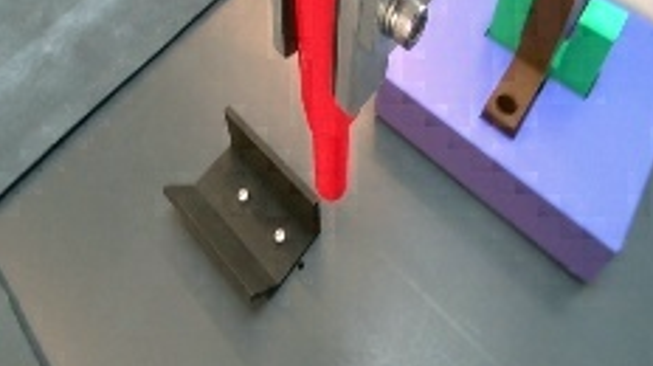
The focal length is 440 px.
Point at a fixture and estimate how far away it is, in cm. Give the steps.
Pixel: (246, 212)
Opposite edges: (206, 172), (297, 264)
Size in the image = sqrt((297 - 206)^2 + (264 - 172)^2) = 129 px
Actual size ≈ 12.0 cm
Distance from the camera = focal length * actual size / size in the image = 440 * 12.0 / 129 = 40.9 cm
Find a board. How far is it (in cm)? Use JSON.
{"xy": [558, 170], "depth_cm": 37.3}
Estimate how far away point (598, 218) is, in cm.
35.2
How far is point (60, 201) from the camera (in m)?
0.45
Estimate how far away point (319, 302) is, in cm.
39.0
